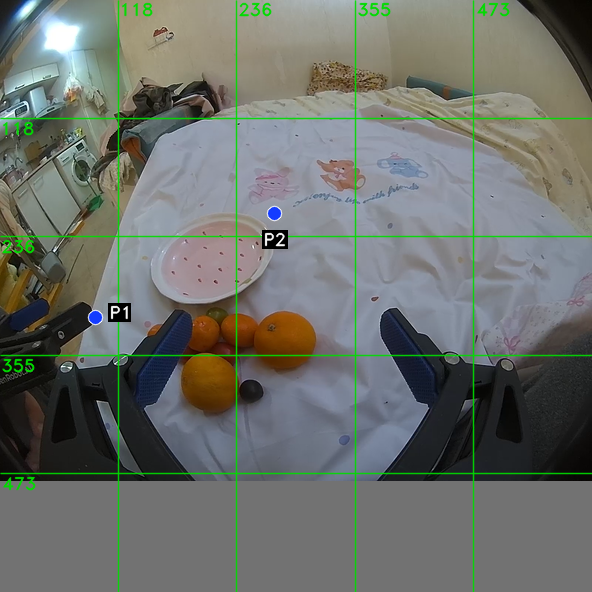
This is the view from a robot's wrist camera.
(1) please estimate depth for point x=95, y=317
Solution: 26.6cm
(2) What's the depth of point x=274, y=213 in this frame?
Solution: 42.1cm
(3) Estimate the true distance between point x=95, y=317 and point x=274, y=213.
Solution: 37.7cm
